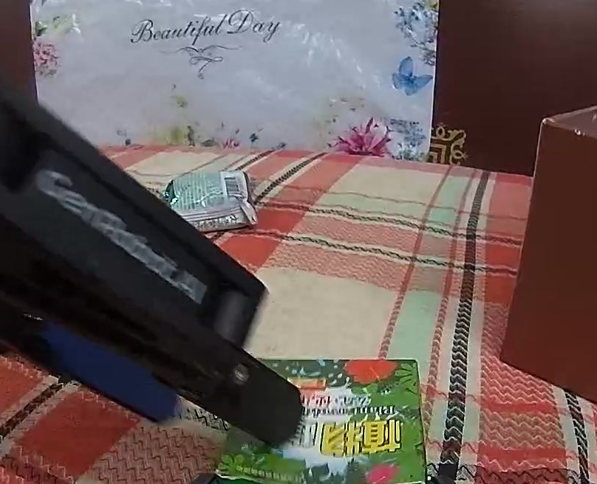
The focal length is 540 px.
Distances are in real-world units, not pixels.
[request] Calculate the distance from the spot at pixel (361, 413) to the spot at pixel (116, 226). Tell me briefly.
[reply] Straight line: 86 millimeters.
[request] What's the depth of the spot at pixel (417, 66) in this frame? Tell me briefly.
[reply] Looks like 494 millimeters.
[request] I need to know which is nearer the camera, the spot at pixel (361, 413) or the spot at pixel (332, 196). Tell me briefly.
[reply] The spot at pixel (361, 413) is nearer.
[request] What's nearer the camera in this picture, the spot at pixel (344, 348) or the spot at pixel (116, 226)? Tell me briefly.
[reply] The spot at pixel (116, 226), it seems.
